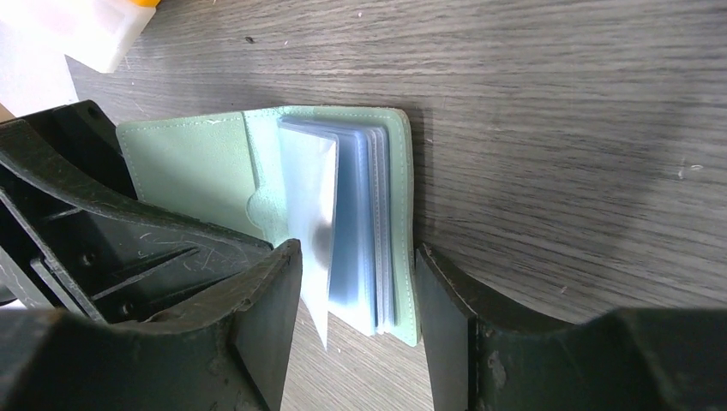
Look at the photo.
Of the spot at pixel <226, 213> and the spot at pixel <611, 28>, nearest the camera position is the spot at pixel <611, 28>.
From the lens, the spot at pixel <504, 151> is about 117 mm away.
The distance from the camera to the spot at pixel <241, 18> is 190 mm.
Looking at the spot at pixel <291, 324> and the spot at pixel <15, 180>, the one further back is the spot at pixel <15, 180>.
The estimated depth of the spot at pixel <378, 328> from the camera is 158 mm.
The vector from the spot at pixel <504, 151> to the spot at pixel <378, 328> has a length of 89 mm.
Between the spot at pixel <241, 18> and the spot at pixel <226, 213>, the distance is 101 mm.
